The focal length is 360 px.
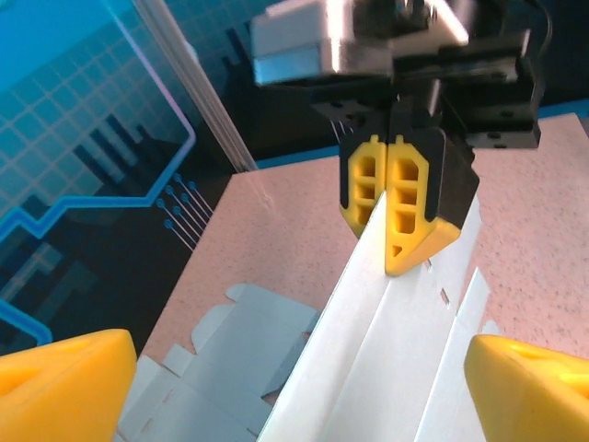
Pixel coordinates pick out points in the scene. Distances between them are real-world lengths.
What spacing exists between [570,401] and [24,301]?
1.864 ft

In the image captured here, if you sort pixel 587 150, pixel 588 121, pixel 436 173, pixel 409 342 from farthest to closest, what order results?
1. pixel 588 121
2. pixel 587 150
3. pixel 409 342
4. pixel 436 173

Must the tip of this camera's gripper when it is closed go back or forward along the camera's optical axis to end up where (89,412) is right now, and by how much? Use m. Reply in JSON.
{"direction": "back", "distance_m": 0.017}

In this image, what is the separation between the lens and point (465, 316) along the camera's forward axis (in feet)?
0.82

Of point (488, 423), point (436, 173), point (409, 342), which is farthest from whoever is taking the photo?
point (409, 342)

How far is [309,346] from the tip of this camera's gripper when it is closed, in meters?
0.05

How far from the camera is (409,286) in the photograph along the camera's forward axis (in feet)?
0.64

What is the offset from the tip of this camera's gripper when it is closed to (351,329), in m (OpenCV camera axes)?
(0.023, 0.013, 0.062)

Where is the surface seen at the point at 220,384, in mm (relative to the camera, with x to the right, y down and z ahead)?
(-105, 232, 504)

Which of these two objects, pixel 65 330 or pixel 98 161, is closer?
pixel 65 330

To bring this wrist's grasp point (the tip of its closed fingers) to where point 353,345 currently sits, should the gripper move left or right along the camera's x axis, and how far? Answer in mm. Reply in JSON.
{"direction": "right", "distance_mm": 25}

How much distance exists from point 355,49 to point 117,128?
23.65 inches

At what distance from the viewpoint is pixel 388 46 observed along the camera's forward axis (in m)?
0.13

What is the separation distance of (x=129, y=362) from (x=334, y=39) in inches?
4.32

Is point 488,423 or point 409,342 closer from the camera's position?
point 488,423

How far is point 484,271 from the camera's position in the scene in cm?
46.8

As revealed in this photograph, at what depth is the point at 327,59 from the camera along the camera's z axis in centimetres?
11.3

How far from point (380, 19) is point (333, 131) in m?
0.71

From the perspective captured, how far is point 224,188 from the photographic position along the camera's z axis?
0.86 metres

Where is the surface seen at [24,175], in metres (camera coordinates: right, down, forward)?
(-0.362, -0.060, 0.476)

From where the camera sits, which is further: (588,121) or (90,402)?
(588,121)

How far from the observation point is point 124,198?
24.08 inches

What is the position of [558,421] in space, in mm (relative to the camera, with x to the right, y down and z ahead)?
(46, 35, 62)

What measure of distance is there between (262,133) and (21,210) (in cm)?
51.7

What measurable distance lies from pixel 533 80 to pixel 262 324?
0.48 metres

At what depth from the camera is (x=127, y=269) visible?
602 mm

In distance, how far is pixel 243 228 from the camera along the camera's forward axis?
734mm
